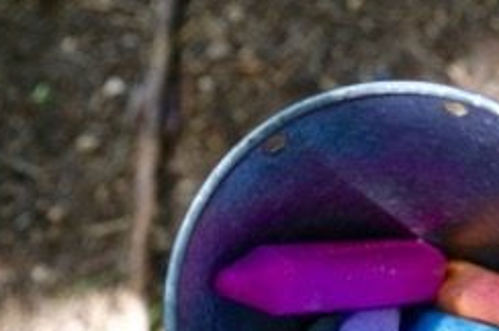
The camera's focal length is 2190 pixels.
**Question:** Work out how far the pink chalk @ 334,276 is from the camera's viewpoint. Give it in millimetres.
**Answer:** 787

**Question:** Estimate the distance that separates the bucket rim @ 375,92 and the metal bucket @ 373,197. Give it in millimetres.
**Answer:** 88

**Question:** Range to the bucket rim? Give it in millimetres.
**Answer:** 733

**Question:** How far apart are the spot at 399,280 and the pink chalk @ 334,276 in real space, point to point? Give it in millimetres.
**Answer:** 25

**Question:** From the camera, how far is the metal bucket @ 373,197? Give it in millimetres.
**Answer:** 816

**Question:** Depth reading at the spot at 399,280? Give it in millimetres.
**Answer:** 796

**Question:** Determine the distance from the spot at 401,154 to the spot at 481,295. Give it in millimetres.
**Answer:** 59

